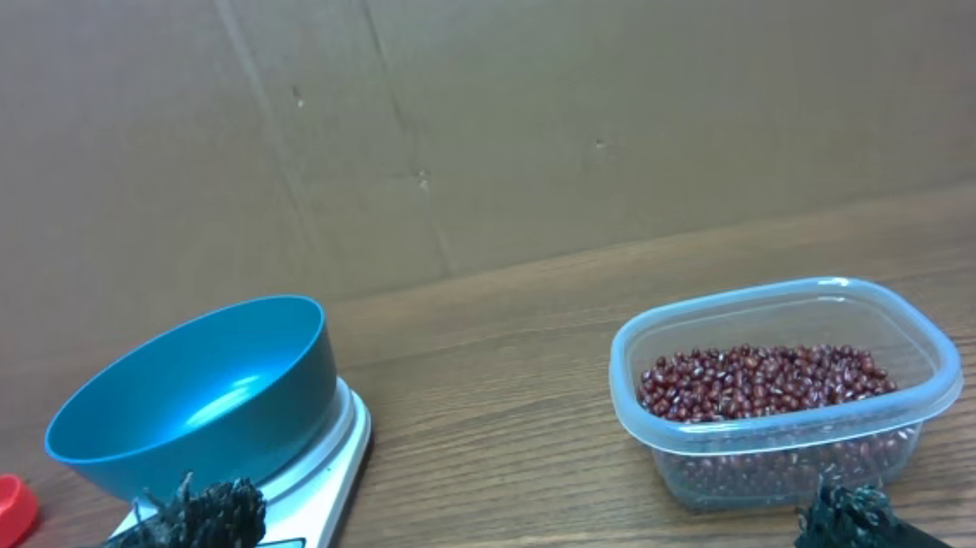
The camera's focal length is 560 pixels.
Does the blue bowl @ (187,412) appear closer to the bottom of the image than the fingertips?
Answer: No
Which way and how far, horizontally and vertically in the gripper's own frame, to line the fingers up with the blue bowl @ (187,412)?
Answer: Left by 0.261 m, then down by 0.170 m
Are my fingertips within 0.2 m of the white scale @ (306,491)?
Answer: No
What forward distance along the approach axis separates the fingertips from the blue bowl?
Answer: 0.268 m
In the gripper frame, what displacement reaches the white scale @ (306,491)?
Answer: Left by 0.144 m, then down by 0.176 m, then forward by 0.193 m
